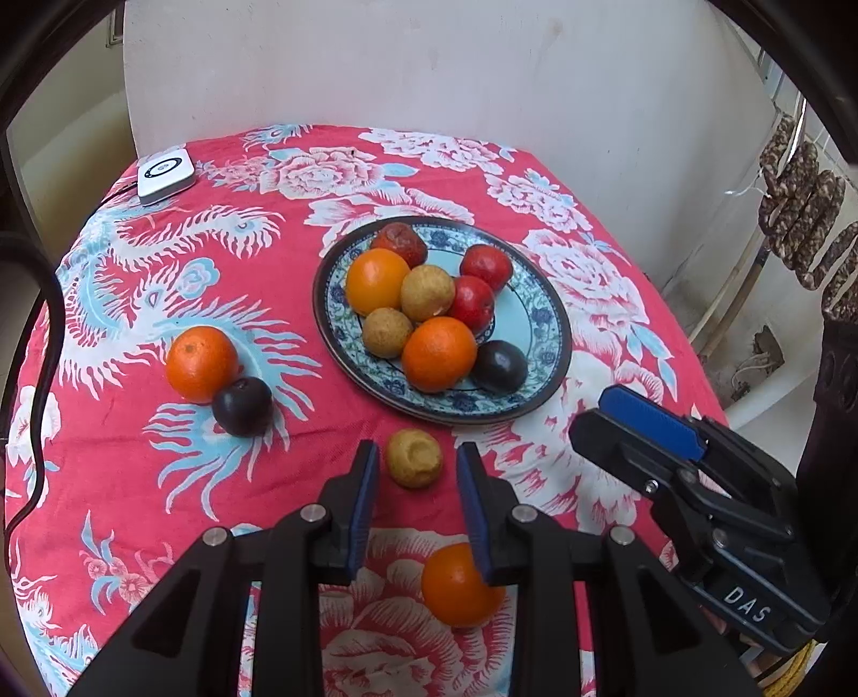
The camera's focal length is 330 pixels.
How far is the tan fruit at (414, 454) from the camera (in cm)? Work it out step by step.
Actual size ≈ 2.4 cm
Endpoints: (414, 428), (414, 489)
Apparent size = 489 - 428 = 61 px
Distance = focal length × actual size / apparent size = 330 × 2.4 / 61 = 13.0 cm
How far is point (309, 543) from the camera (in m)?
0.070
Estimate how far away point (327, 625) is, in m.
0.096
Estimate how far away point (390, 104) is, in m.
0.309
